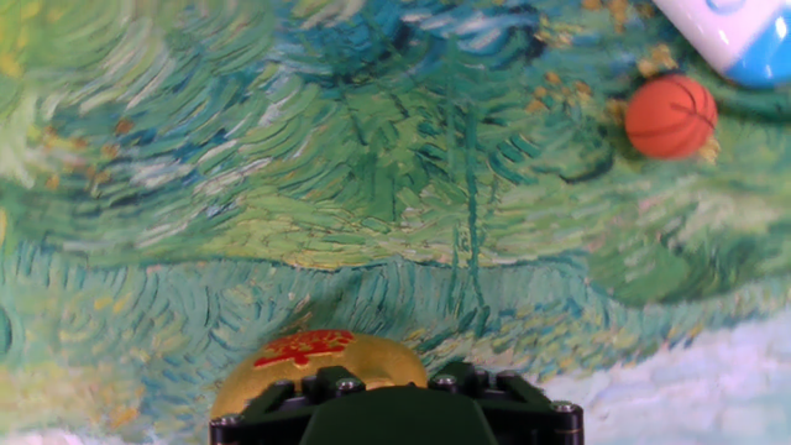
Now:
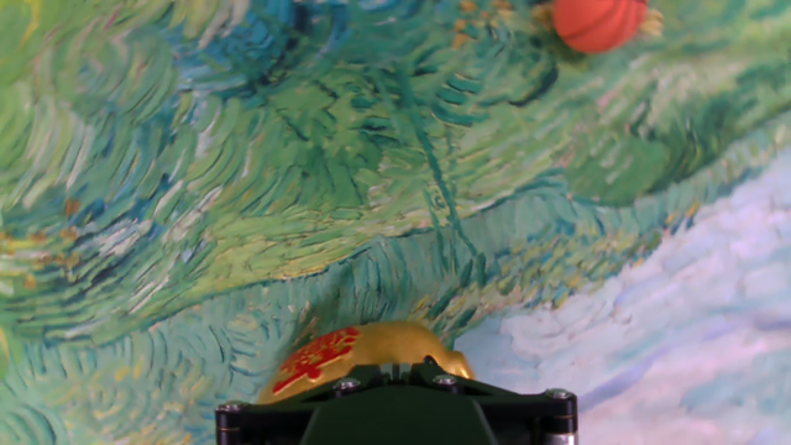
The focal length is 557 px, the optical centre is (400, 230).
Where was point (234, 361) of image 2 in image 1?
[216, 329]
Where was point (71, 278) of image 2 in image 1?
[93, 193]
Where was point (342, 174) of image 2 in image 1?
[386, 187]
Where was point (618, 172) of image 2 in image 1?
[638, 273]
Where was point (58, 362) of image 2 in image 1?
[46, 270]
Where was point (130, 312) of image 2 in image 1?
[136, 245]
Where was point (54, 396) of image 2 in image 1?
[28, 302]
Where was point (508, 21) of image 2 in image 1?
[584, 104]
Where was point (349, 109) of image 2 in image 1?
[413, 130]
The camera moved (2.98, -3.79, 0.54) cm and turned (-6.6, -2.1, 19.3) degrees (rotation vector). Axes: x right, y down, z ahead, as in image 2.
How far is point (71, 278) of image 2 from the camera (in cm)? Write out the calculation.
Match in image 1: (93, 193)
Lens distortion: small
With the camera's turn undone = (93, 193) rotated by (6.6, 2.1, -19.3) degrees = (112, 230)
Parallax in y = 230 - 278 = -48 px
Pixels from centre = 230 - 230 = 0 px
Depth = (focal length × move down - pixels from centre × move ahead) / parallax = (557 × (-3.79) - 0 × 0.54) / (-48) = (-2111.03 - 0) / (-48) = -2111.03 / (-48) = 44.0 cm
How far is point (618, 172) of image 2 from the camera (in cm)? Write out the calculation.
Match in image 1: (638, 273)
Lens distortion: small
With the camera's turn undone = (638, 273) rotated by (6.6, 2.1, -19.3) degrees = (654, 124)
Parallax in y = 124 - 172 = -48 px
Pixels from centre = 124 - 230 = -106 px
Depth = (focal length × move down - pixels from centre × move ahead) / parallax = (557 × (-3.79) - (-106) × 0.54) / (-48) = (-2111.03 - (-57.24)) / (-48) = -2053.79 / (-48) = 42.8 cm
